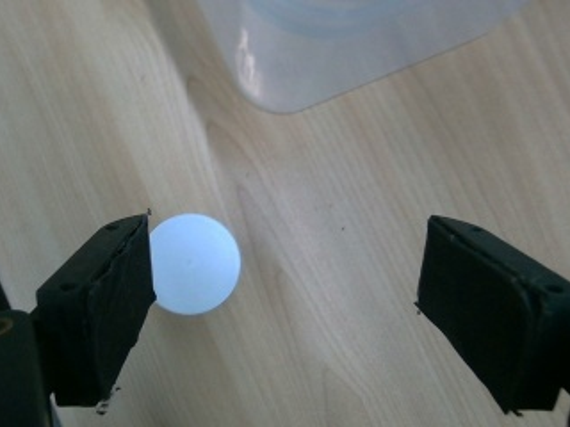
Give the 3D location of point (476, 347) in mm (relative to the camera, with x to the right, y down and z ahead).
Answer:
(38, 27, 81)

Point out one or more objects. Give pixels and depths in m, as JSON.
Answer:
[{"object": "small white-capped bottle", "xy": [195, 264], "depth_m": 0.150}]

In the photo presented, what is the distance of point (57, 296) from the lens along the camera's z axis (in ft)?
0.201

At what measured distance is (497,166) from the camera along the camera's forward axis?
237 mm

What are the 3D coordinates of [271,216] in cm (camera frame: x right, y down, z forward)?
(-0.8, 0.1, 21.2)

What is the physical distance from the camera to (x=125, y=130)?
0.666 feet

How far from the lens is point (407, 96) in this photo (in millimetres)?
232

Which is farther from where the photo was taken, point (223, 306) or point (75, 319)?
point (223, 306)

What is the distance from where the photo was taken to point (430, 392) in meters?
0.217

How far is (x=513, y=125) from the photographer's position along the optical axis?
0.241 m

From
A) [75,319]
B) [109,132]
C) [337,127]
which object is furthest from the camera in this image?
[337,127]

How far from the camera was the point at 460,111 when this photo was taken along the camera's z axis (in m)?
0.236

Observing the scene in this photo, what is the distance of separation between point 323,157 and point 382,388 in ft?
0.425

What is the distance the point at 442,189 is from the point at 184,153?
0.483 ft

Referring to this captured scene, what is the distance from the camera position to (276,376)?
0.668 feet

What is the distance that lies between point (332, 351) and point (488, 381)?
0.457ft

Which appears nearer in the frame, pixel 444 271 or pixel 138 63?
pixel 444 271

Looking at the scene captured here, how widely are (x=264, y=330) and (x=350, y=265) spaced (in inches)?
2.28
